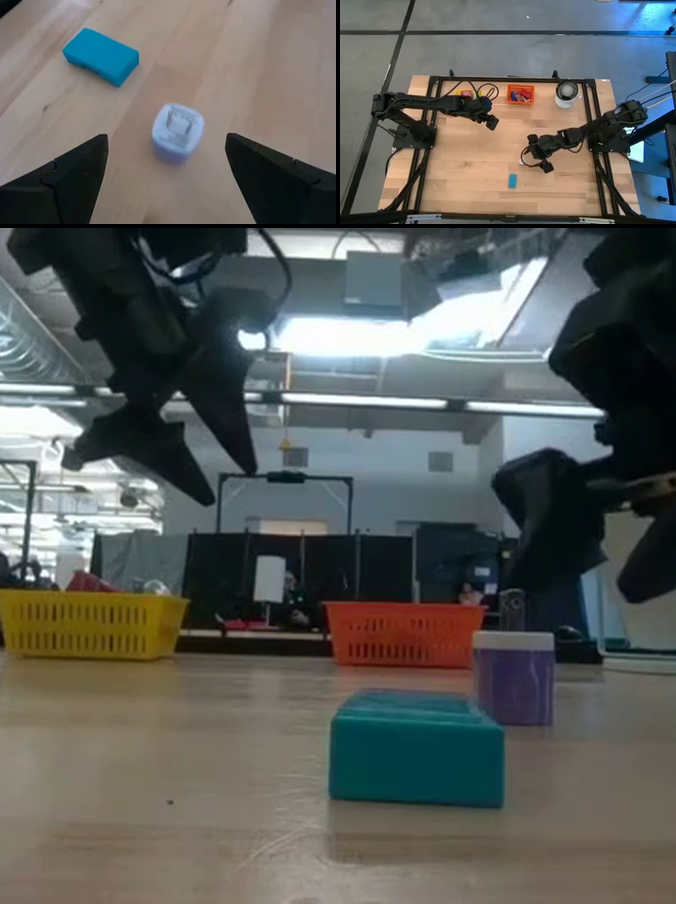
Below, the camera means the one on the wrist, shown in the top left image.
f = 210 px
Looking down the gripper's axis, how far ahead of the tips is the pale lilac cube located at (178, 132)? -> About 1.7 cm along the axis.
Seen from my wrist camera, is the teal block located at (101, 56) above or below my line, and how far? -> 3.4 cm up in the tool frame.
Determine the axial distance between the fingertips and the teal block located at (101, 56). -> Close to 9.2 cm.
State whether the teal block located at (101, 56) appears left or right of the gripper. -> Left for the teal block located at (101, 56).
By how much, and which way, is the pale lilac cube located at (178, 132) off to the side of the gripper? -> 0.7 cm to the right, roughly.
